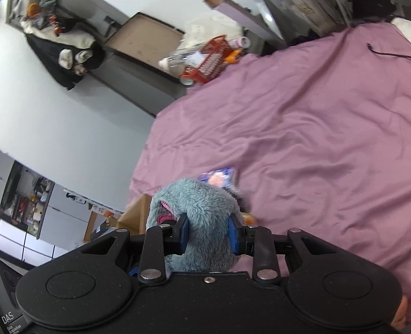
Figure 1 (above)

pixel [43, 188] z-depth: 200.8 cm.
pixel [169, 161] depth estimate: 57.8 cm.
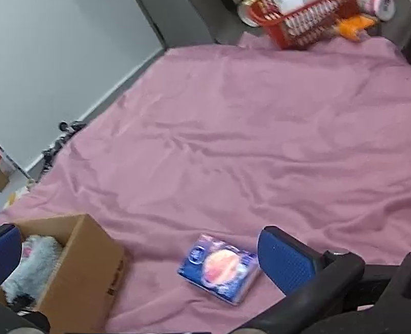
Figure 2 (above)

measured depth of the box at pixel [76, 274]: 37.6 cm.
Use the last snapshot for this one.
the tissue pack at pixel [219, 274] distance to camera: 35.9 cm.
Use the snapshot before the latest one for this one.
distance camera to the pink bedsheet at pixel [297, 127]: 29.7 cm.
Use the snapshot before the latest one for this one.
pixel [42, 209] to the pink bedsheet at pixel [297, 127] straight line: 288.5 cm.
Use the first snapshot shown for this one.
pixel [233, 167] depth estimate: 35.6 cm.
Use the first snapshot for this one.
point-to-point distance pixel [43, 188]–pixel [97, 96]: 164.7 cm.
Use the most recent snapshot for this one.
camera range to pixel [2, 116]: 145.7 cm.
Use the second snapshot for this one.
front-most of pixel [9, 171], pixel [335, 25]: Pixel [335, 25].
